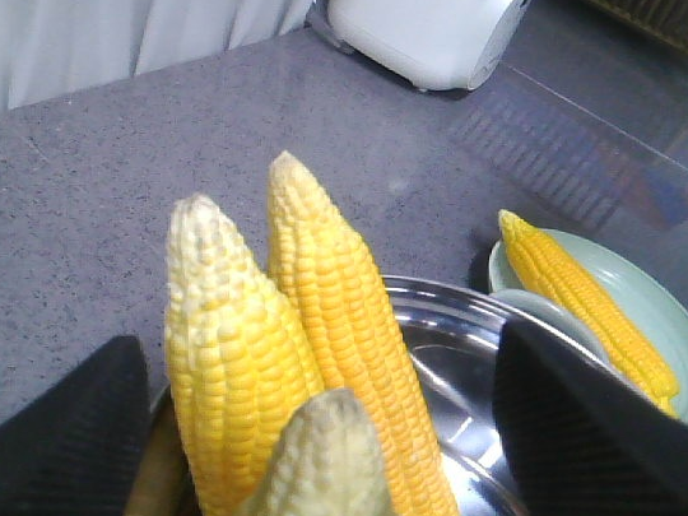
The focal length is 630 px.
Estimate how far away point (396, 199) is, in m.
0.58
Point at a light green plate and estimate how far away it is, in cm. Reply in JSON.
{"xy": [666, 324], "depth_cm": 54.8}
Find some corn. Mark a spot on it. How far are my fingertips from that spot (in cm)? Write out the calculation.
Where the fingertips would meet: pixel (321, 368), depth ≈ 12.0 cm
Corn: pixel (241, 366), depth ≈ 16.8 cm
Ahead = object depth − fingertip depth = 16.8 − 12.0 = 4.8 cm
Right of the fingertips ≈ -2.1 cm
Down from the fingertips ≈ 1.1 cm
Distance = √(ahead² + right² + down²) = √(4.8² + (-2.1)² + 1.1²) = 5.4 cm
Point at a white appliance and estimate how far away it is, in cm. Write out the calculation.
Location: (431, 3)
Edge pixels: (328, 11), (524, 11)
Size in pixels = 524 − 328 = 196 px
Physical size ≈ 22.3 cm
Depth = focal length × physical size ÷ size in pixels = 630 × 22.3 ÷ 196 = 71.7 cm
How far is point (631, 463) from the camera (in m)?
0.08
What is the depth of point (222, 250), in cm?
16.8
